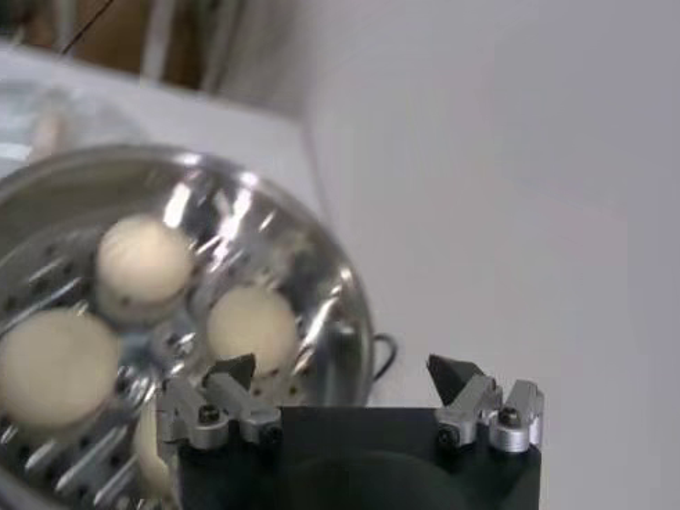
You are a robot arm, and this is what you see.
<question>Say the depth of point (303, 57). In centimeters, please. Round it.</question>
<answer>100 cm</answer>
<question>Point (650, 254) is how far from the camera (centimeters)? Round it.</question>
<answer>34 cm</answer>
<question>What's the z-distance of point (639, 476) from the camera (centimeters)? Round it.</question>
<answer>32 cm</answer>
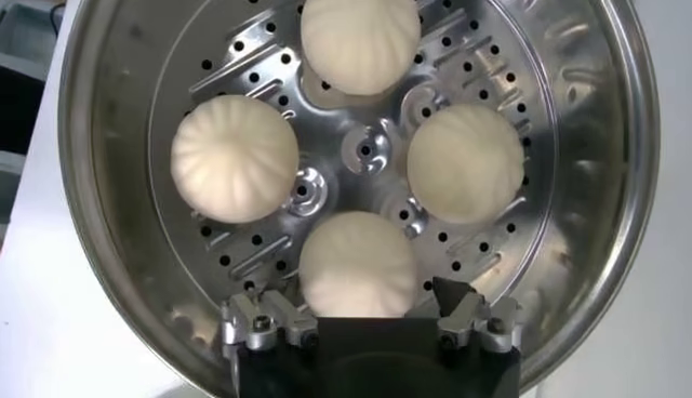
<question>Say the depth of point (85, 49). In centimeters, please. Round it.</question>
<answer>16 cm</answer>
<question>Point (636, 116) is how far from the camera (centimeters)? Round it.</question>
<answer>19 cm</answer>
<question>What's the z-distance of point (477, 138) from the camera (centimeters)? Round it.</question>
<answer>21 cm</answer>
